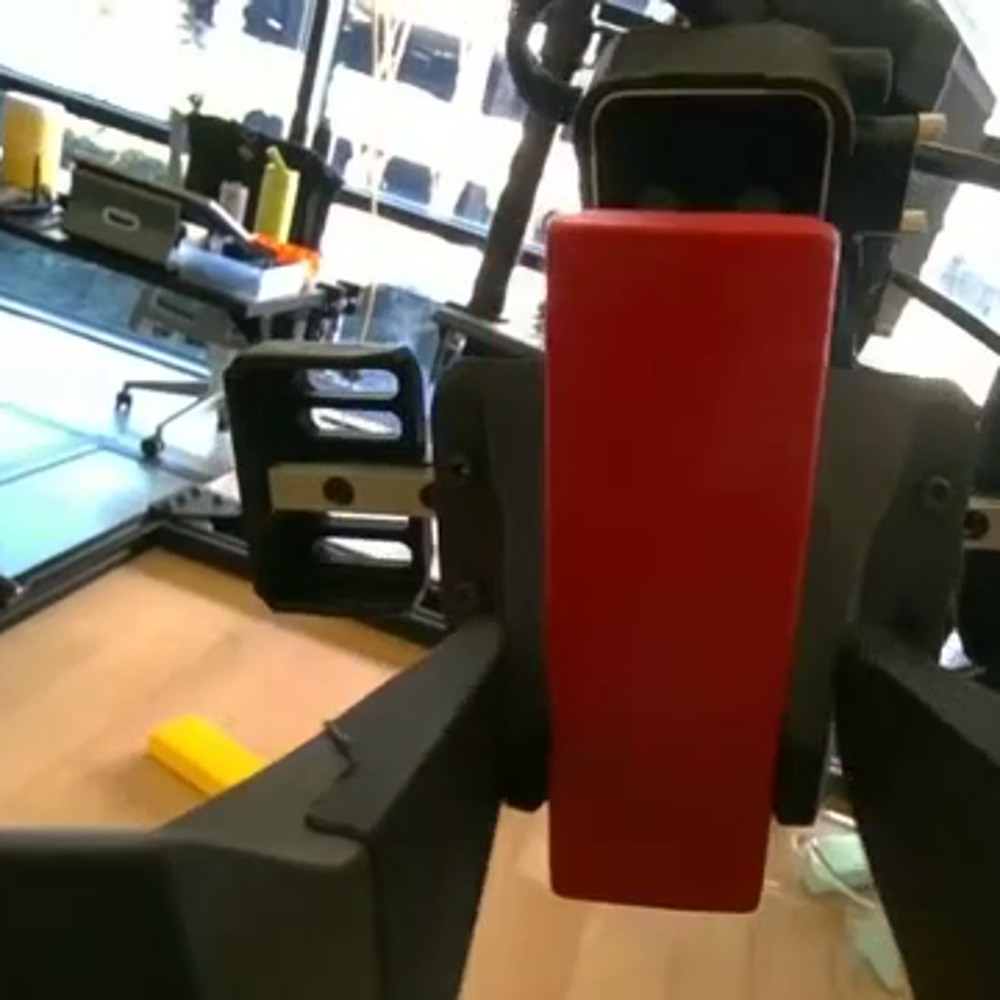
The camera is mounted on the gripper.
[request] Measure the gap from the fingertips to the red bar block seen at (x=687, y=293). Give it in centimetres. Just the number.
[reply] 4.8
